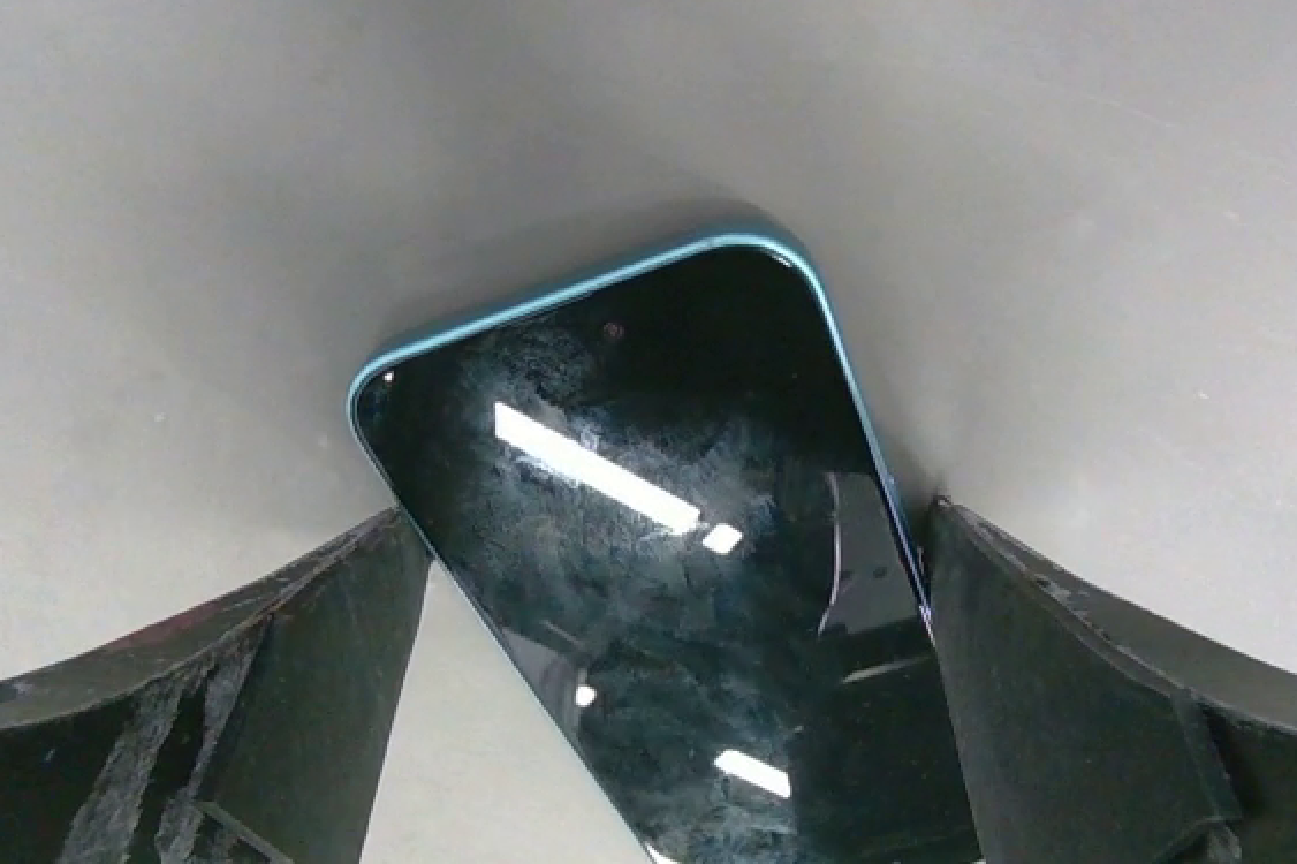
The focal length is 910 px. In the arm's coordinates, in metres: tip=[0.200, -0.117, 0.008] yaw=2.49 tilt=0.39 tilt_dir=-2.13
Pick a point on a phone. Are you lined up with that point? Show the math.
Phone: pixel (632, 452)
Spot straight below the gripper: (672, 524)
Error right in the image ≈ -0.005 m
Error up in the image ≈ 0.019 m
Image right, in the arm's axes = (cos(yaw), sin(yaw)) = (cos(2.49), sin(2.49)) = (-0.795, 0.606)
Image up, in the arm's axes = (-sin(yaw), cos(yaw)) = (-0.606, -0.795)
Move = error right · image right + error up · image up = -0.005 · (-0.795, 0.606) + 0.019 · (-0.606, -0.795) = (-0.008, -0.018) m
Target = tip + move = (0.200, -0.117) + (-0.008, -0.018) = (0.192, -0.135) m
Distance to move = √((-0.008)² + (-0.018)²) = 0.01970 m
Lined up (within 0.02 m)? 0.01970 < 0.02, so yes
